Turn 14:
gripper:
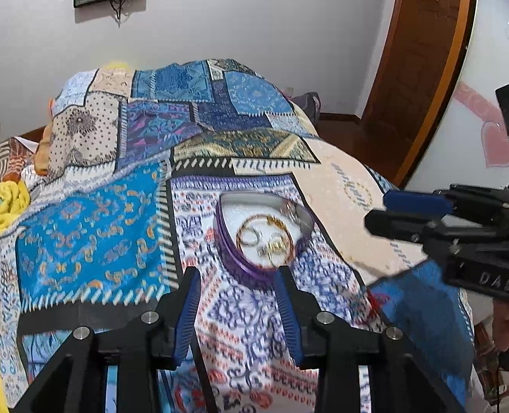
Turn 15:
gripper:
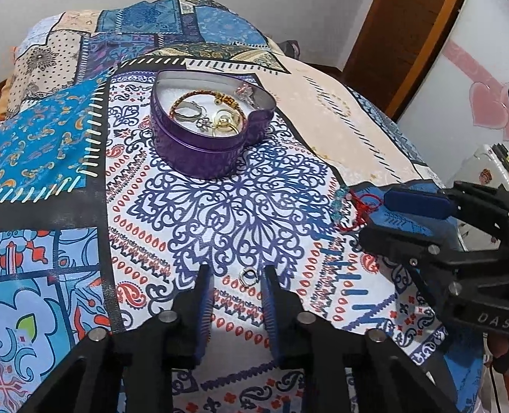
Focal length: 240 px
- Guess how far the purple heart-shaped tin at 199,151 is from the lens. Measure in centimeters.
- 13.3 cm
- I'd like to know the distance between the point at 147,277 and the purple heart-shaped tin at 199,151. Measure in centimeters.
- 7.7 cm
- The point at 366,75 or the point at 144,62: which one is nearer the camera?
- The point at 144,62
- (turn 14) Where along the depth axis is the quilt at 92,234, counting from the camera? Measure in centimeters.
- 21.3 cm
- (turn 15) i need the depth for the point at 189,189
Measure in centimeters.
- 14.3 cm
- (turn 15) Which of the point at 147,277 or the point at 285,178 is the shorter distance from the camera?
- The point at 147,277
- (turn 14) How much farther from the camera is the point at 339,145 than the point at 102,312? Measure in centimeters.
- 161.5 cm
